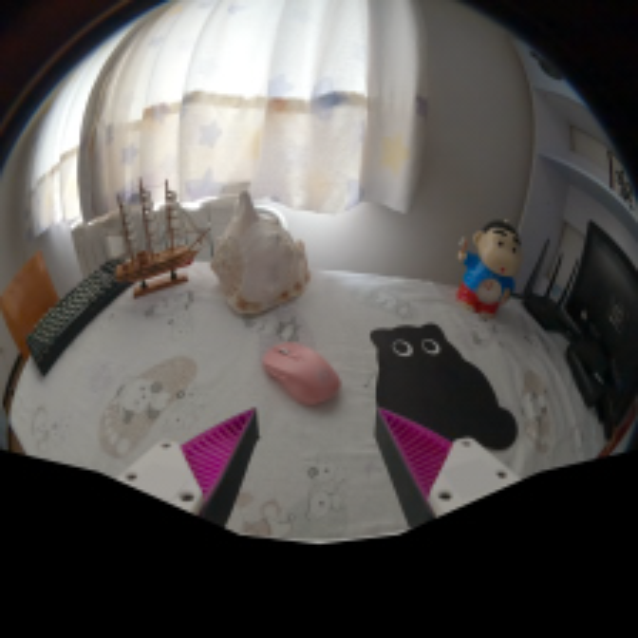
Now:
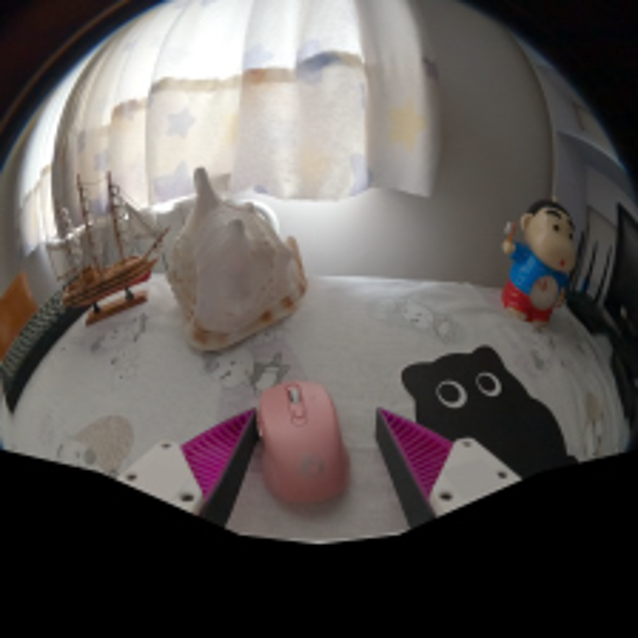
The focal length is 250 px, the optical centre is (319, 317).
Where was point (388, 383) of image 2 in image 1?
[361, 338]
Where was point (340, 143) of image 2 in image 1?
[340, 171]
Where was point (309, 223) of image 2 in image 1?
[310, 227]
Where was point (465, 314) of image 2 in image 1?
[421, 302]
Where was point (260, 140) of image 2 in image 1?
[278, 161]
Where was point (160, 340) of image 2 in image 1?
[208, 308]
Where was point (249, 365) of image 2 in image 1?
[275, 323]
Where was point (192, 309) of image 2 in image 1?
[236, 286]
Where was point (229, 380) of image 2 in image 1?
[263, 331]
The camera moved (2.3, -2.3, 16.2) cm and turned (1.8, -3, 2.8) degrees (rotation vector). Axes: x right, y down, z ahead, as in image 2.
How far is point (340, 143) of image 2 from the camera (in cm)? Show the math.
In image 1: (340, 171)
Lens distortion: too large to triangulate
Depth by eye ≈ 35.7 cm
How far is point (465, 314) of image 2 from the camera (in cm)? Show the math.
In image 1: (421, 302)
Lens distortion: too large to triangulate
Depth by eye ≈ 33.4 cm
